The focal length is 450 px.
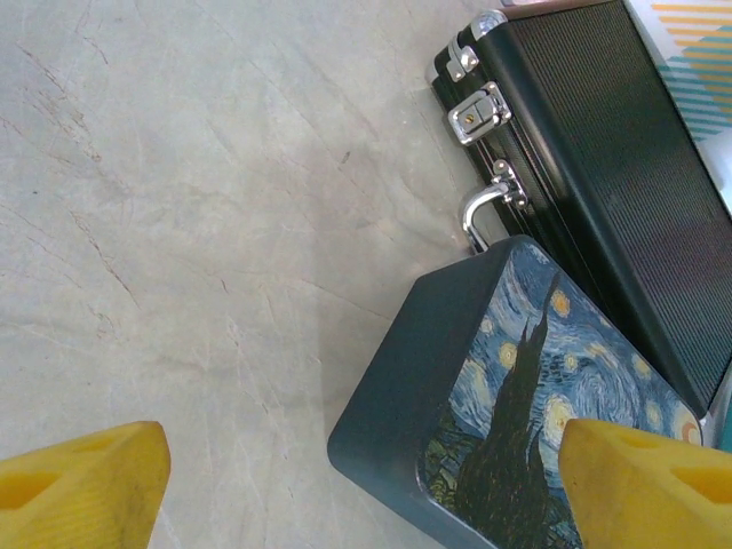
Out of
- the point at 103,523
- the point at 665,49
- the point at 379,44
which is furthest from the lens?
the point at 665,49

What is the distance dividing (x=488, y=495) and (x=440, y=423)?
0.111ft

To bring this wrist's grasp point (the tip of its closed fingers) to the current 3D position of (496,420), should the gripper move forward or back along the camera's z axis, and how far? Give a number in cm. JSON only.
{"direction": "forward", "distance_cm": 8.3}

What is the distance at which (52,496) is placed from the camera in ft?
0.20

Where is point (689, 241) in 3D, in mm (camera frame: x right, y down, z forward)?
(244, -25, 329)

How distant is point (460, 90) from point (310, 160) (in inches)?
4.56

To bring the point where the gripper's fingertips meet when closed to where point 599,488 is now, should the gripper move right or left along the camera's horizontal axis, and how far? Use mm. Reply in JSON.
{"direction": "right", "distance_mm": 42}

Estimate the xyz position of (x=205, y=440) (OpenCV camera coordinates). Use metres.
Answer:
(-0.065, 0.070, 0.188)

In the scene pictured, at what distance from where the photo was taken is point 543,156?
27.0 cm

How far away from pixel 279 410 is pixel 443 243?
5.80 inches

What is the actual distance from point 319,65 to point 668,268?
266 millimetres

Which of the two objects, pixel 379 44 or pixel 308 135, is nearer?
pixel 308 135

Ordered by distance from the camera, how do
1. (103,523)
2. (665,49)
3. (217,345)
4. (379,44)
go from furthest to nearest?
1. (665,49)
2. (379,44)
3. (217,345)
4. (103,523)

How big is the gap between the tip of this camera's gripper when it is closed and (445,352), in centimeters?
10.0

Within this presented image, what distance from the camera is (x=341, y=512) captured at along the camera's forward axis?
211 millimetres

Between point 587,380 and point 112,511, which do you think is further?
point 587,380

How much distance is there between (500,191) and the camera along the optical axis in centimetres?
28.7

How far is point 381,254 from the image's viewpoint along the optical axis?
0.26m

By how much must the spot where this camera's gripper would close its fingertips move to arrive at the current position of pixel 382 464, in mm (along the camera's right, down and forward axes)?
(8, 37, 77)

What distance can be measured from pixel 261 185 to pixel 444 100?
0.492ft

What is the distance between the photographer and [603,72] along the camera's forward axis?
32.3cm

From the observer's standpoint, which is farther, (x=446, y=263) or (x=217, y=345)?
(x=446, y=263)

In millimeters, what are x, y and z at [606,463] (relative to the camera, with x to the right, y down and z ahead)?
(43, 33, 78)

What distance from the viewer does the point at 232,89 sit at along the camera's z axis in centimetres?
23.8

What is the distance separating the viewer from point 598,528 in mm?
80

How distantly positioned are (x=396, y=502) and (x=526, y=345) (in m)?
0.09

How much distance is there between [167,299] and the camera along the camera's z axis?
0.20 meters
